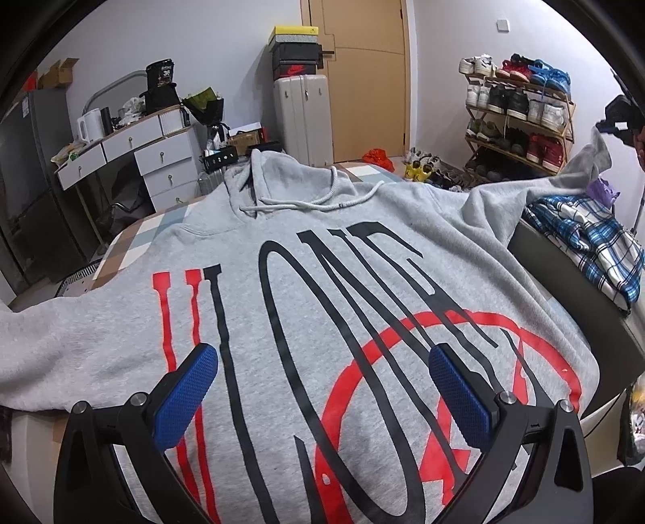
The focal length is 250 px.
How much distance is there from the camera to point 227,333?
0.657 ft

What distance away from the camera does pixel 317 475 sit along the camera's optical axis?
11.1cm

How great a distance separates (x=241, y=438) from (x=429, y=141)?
87.37 inches

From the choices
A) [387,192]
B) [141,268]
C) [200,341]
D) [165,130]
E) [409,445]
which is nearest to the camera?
[409,445]

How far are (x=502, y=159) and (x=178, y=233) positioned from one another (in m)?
1.521

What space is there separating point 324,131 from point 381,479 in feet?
4.774

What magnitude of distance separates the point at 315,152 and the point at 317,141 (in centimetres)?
7.0

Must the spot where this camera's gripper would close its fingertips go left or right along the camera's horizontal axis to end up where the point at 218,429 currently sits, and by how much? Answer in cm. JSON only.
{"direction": "left", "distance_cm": 6.7}

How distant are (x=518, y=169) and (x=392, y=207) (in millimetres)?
1177

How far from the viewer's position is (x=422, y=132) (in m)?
1.758

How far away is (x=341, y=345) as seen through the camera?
20.0 centimetres

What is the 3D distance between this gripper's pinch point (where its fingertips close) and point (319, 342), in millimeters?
76

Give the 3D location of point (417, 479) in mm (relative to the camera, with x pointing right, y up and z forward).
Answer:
(60, -126, 106)

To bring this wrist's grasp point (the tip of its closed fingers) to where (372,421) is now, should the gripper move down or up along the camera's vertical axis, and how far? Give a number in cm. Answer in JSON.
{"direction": "down", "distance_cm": 6.2}

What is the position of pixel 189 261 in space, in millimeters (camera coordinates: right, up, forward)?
(-158, 17, 271)

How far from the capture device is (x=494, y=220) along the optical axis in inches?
11.27

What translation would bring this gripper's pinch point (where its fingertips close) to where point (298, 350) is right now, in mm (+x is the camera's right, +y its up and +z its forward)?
(-18, -26, 66)

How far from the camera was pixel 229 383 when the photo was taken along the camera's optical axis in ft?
0.526

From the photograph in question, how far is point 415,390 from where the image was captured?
0.162 metres

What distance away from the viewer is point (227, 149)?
996 millimetres

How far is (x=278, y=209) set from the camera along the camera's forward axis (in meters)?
0.365

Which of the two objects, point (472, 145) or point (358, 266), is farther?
point (472, 145)

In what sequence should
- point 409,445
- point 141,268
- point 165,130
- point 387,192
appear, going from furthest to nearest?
point 165,130 > point 387,192 > point 141,268 > point 409,445

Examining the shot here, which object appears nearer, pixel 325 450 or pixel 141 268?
pixel 325 450

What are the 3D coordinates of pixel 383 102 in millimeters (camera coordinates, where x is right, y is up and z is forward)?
(505, 1392, 1593)

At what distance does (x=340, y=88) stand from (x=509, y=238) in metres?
1.780

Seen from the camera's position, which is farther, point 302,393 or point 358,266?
point 358,266
